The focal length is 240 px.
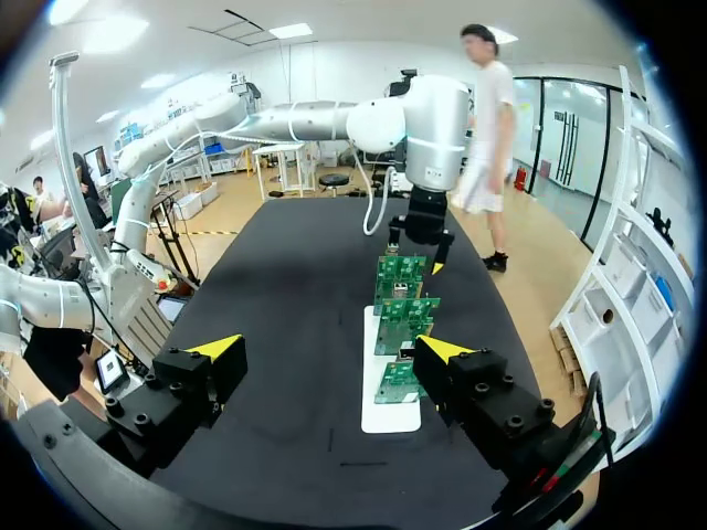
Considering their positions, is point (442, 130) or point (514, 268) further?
point (514, 268)

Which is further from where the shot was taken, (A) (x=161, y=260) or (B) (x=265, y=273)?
(A) (x=161, y=260)

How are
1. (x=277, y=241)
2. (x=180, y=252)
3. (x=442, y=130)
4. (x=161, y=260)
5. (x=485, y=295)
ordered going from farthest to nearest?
1. (x=161, y=260)
2. (x=180, y=252)
3. (x=277, y=241)
4. (x=485, y=295)
5. (x=442, y=130)

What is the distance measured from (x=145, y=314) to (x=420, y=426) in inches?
30.29

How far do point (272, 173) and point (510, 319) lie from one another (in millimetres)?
4013

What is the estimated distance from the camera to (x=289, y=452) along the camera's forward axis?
216 mm

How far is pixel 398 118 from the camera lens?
0.321m

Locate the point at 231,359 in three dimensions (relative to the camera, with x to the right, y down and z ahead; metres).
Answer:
(-0.049, 0.046, 0.091)

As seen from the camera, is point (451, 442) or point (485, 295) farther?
point (485, 295)

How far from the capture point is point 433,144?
304 millimetres

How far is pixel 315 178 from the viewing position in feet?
10.148

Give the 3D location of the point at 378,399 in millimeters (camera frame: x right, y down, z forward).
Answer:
(50, 177, 251)

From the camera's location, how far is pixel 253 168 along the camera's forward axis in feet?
13.059

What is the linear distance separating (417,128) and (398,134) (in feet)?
0.129

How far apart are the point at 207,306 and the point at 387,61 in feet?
14.879

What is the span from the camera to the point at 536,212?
2.442m

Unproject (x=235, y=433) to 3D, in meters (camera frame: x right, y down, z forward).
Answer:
(-0.140, 0.241, 0.229)

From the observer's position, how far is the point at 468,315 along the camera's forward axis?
38.4 centimetres

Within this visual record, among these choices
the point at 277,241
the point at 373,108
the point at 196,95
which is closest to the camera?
the point at 373,108

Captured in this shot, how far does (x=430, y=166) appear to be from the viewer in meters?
0.324

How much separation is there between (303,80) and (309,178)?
7.300ft

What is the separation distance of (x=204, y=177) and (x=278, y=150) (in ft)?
7.606

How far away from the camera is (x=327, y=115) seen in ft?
1.189
